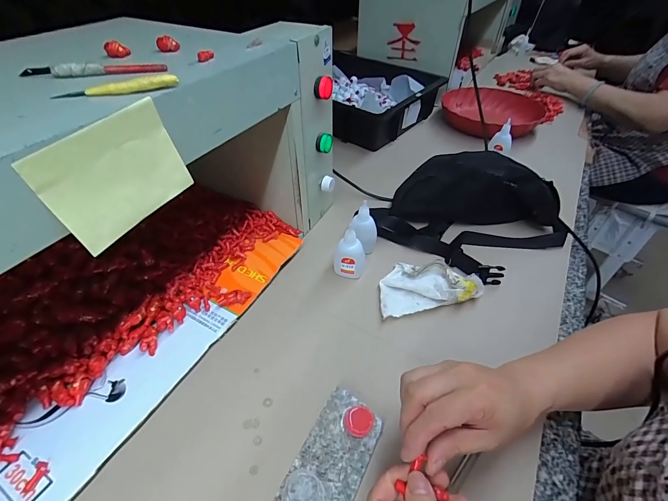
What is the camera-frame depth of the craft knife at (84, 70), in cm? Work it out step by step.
Opposite edges: (20, 73), (166, 65)
Real size across the line of sight ≈ 12.5 cm
Apparent size = √((166 - 20)² + (73 - 65)²) = 146 px
Focal length ≈ 330 px
Depth = focal length × real size / apparent size = 330 × 12.5 / 146 = 28.3 cm
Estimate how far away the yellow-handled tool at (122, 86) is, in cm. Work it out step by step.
Opposite edges: (52, 96), (179, 79)
Real size across the line of sight ≈ 9.6 cm
Apparent size = √((179 - 52)² + (96 - 79)²) = 128 px
Depth = focal length × real size / apparent size = 330 × 9.6 / 128 = 24.8 cm
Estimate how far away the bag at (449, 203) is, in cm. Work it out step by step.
Opposite edges: (409, 177), (562, 246)
Real size across the line of sight ≈ 26.4 cm
Apparent size = √((562 - 409)² + (246 - 177)²) = 168 px
Depth = focal length × real size / apparent size = 330 × 26.4 / 168 = 51.9 cm
